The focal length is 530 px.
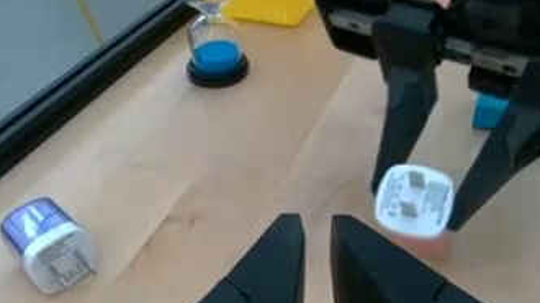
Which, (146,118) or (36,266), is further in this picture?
(146,118)

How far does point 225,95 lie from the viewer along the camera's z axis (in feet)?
1.21

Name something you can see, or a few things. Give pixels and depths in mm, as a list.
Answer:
- bluish roll (48, 241): 233 mm

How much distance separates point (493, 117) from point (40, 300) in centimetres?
26.3

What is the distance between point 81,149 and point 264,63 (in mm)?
149

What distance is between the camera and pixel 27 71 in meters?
2.10

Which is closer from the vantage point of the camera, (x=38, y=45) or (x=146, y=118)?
(x=146, y=118)

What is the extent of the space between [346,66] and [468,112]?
9.6 centimetres

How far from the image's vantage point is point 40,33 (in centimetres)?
234.4

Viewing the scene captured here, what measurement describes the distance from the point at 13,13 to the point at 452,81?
2654 mm

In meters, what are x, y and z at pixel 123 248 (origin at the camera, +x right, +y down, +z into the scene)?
(-0.074, 0.048, 0.267)

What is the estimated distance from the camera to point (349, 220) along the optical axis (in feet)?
0.34

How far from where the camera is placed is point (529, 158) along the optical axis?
0.22 m

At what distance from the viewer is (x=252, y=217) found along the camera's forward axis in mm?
277

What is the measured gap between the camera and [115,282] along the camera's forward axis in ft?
0.82

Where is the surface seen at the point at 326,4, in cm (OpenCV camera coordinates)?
(2.9, -7.6, 27.0)

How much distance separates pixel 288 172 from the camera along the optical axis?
0.30 m

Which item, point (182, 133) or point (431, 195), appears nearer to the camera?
point (431, 195)
